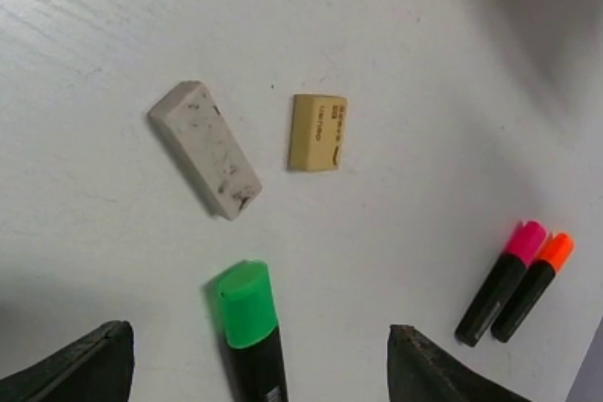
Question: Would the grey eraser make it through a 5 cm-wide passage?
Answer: yes

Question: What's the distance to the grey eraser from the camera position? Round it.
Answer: about 21 cm

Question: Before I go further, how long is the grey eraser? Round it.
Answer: about 5 cm

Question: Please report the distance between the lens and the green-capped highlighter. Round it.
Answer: about 25 cm

